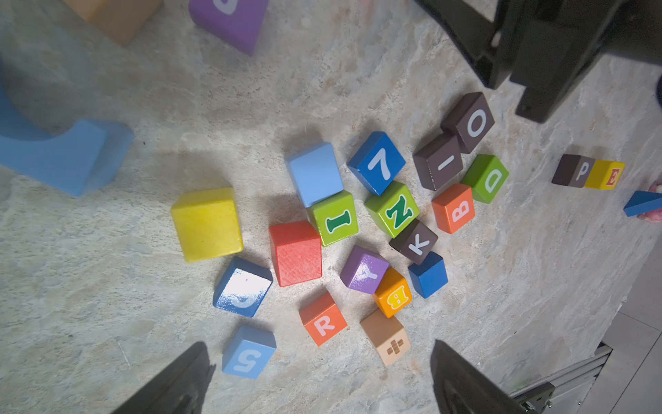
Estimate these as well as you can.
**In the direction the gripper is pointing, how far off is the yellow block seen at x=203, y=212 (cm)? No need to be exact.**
4 centimetres

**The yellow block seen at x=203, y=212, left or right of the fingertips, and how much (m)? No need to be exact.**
0.06 metres left

